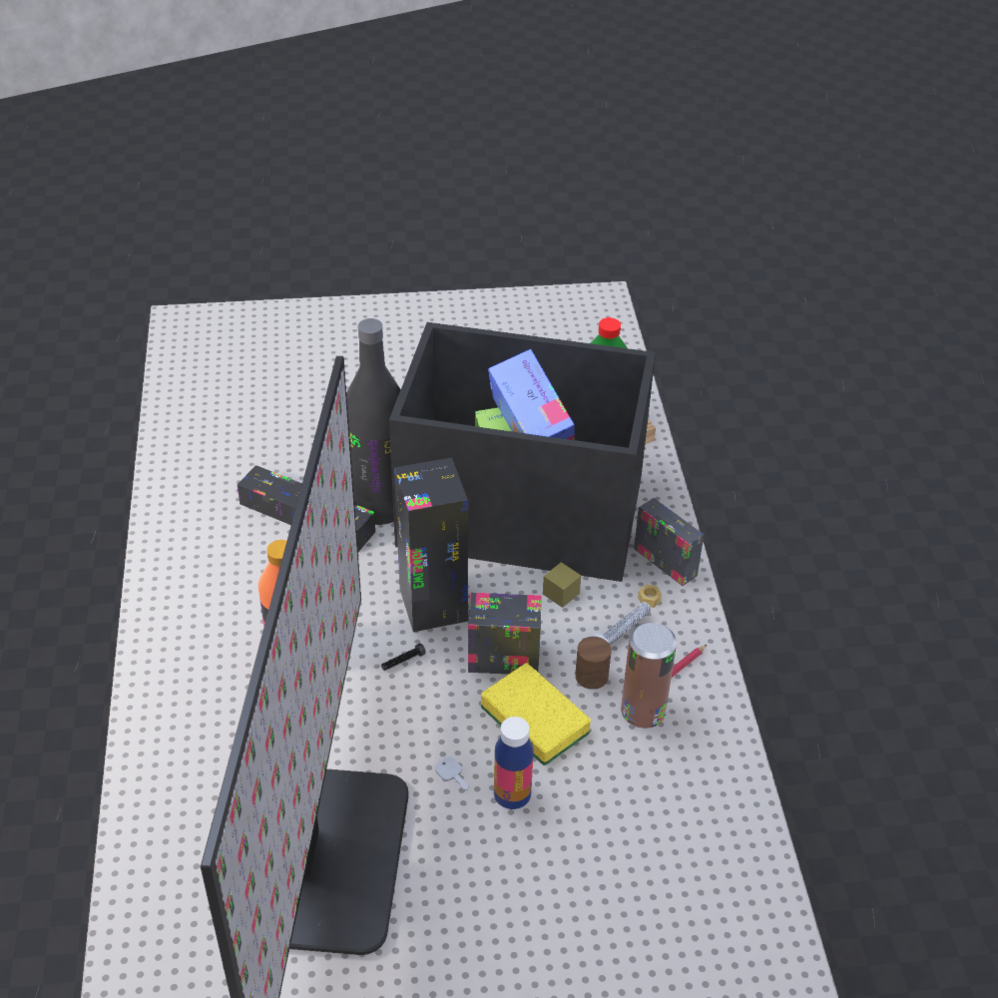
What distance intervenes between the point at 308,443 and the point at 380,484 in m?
0.21

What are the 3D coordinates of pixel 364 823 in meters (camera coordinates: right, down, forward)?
(-0.147, 0.355, 1.587)

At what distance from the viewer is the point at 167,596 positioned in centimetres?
183.6

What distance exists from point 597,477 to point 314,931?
0.62 metres

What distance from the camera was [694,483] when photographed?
117.23 inches

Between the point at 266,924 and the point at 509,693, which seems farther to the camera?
the point at 509,693

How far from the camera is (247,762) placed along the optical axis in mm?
1134

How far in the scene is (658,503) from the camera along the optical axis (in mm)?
1861

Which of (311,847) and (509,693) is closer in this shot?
(311,847)

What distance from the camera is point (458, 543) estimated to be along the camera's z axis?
1.71m

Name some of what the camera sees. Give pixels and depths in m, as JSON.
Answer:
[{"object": "box", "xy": [503, 632], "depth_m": 1.701}, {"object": "block", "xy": [561, 585], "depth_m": 1.815}]

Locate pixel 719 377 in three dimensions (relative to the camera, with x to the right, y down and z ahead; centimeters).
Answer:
(48.8, -26.9, 322.7)

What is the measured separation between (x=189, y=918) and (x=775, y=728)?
1.30 meters

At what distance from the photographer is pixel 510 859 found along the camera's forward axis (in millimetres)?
1569

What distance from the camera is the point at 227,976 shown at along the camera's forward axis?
45.27 inches

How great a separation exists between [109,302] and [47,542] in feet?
2.56

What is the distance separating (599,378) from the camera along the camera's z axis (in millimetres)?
1891

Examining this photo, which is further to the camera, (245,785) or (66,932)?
(66,932)
